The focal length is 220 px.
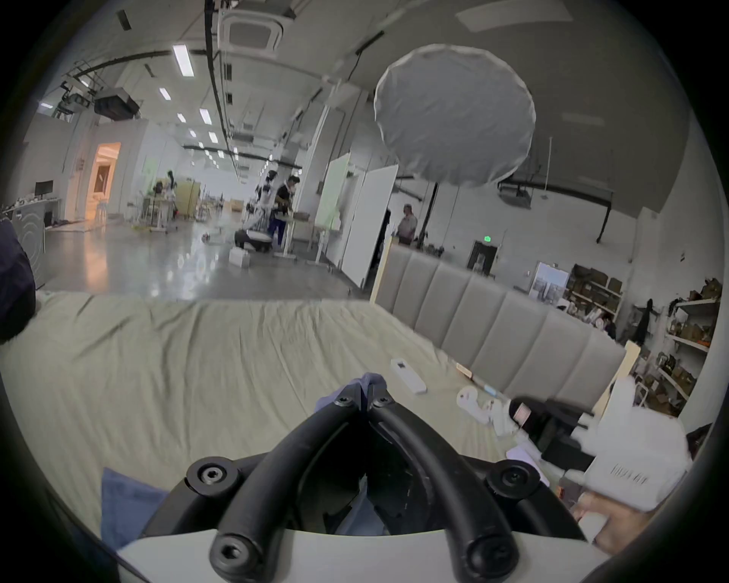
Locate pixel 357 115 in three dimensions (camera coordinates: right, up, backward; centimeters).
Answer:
(-19.7, 512.3, -489.4)

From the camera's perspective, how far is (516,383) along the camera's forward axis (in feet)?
1.865

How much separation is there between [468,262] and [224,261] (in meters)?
7.241

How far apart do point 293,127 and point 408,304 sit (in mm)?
7233

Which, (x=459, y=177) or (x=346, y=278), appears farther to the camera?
(x=346, y=278)

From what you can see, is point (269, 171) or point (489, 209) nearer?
point (269, 171)

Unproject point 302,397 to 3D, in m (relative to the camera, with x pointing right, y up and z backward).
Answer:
(-0.144, -0.241, -0.448)

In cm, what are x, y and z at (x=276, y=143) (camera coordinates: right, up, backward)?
(-295.3, 500.1, -575.7)

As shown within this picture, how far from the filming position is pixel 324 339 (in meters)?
0.714

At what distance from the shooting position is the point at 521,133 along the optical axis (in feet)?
2.198

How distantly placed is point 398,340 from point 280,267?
270.3 centimetres

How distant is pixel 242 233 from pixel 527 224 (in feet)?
24.400

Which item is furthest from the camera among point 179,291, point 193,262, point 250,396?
point 193,262

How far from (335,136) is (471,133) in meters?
5.490

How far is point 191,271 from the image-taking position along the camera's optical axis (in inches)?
79.26

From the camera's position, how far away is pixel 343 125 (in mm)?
4813

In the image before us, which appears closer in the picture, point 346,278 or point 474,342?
point 474,342

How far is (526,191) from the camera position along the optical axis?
15.601ft

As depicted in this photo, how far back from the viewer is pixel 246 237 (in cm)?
331.1

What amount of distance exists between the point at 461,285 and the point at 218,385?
0.830 metres

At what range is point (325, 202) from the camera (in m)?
3.982

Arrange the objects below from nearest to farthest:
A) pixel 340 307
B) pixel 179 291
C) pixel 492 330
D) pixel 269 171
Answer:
1. pixel 492 330
2. pixel 340 307
3. pixel 179 291
4. pixel 269 171

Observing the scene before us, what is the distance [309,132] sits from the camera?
5.356m
